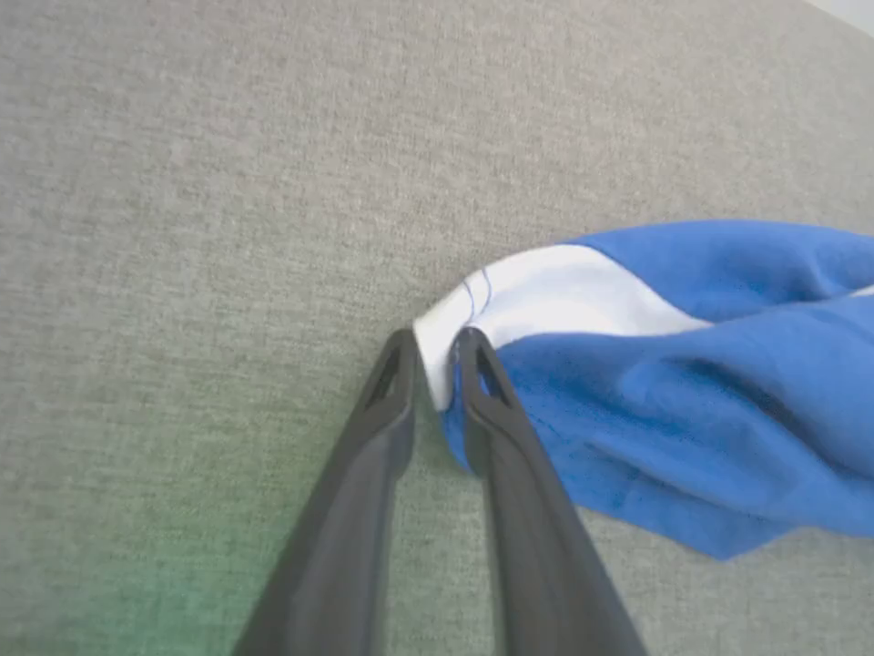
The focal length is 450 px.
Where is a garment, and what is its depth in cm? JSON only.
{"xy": [753, 363], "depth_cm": 10.9}
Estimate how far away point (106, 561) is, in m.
0.08
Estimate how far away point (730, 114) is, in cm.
17.8
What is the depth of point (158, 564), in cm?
8.6
